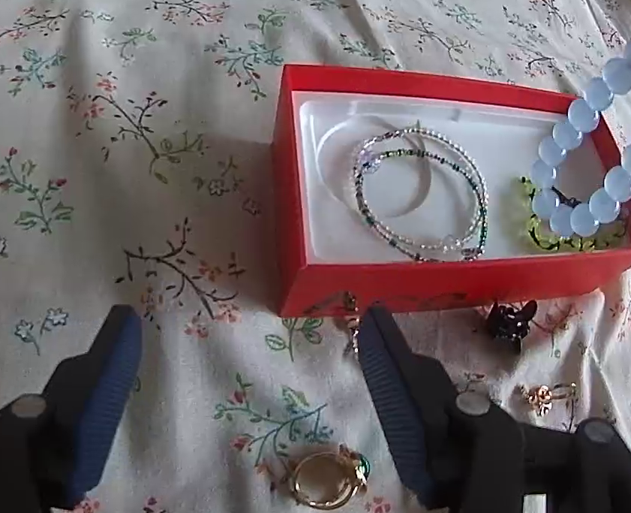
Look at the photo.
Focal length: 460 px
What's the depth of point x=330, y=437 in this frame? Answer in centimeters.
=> Approx. 17.8 centimeters
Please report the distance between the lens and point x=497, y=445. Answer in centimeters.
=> Approx. 7.2 centimeters
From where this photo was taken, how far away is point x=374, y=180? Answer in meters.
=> Approx. 0.194 meters
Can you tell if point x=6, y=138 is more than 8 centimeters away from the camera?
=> Yes
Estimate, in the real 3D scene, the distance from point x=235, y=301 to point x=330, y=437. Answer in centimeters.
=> Approx. 6.9 centimeters
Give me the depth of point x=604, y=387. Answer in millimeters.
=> Approx. 209 millimeters
